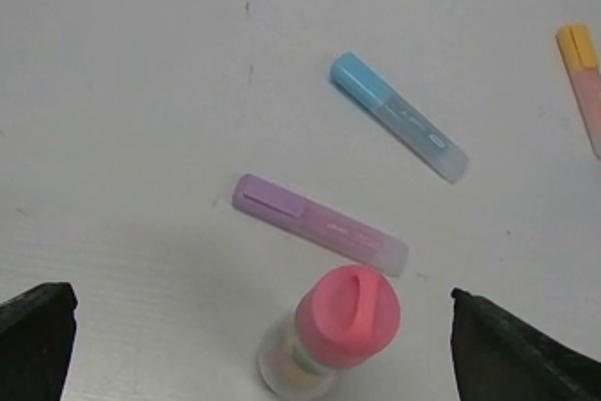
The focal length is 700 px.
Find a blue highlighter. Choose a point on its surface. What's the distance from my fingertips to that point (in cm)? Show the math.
Where the fingertips would meet: pixel (259, 304), depth ≈ 14.9 cm
Blue highlighter: pixel (351, 77), depth ≈ 48.8 cm
Ahead = object depth − fingertip depth = 48.8 − 14.9 = 33.9 cm
Right of the fingertips ≈ 5.1 cm
Down from the fingertips ≈ -12.1 cm
Total distance = √(ahead² + right² + down²) = √(33.9² + 5.1² + (-12.1)²) = 36.4 cm
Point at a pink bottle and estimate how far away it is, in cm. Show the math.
Pixel: (348, 316)
Edges: (297, 303), (359, 364)
Size in the image = √((359 − 297)² + (364 − 303)²) = 87 px
Real size ≈ 3.9 cm
Depth = focal length × real size / size in the image = 700 × 3.9 / 87 = 31.4 cm
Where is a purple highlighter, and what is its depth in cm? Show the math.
Pixel: (257, 197)
Edges: (235, 188), (405, 261)
Size in the image = √((405 − 235)² + (261 − 188)²) = 185 px
Real size ≈ 11.9 cm
Depth = focal length × real size / size in the image = 700 × 11.9 / 185 = 45.0 cm
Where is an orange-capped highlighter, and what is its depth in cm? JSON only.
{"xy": [580, 59], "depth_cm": 54.7}
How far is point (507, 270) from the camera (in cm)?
47.3
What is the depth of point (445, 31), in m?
0.544
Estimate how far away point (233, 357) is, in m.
0.410
